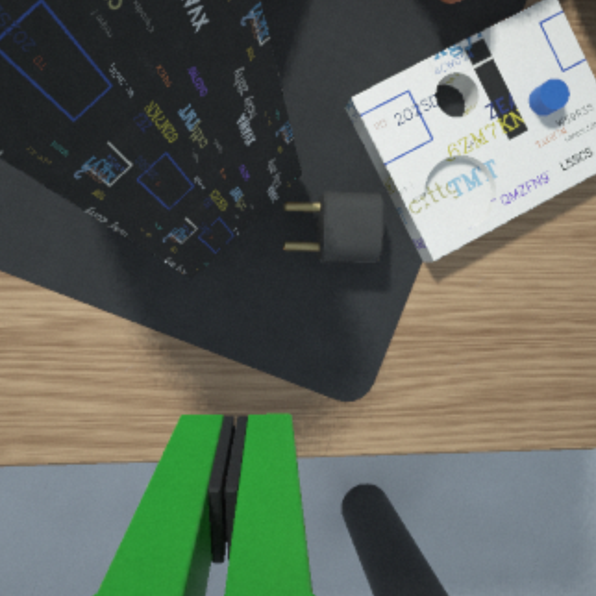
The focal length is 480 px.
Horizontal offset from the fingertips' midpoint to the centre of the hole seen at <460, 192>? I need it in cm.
13
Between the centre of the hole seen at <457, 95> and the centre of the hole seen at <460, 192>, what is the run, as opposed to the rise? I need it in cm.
5
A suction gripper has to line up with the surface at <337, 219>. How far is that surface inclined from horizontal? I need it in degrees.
1
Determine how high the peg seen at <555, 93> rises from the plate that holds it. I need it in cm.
1
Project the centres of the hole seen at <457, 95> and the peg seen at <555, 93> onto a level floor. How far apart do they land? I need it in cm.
4
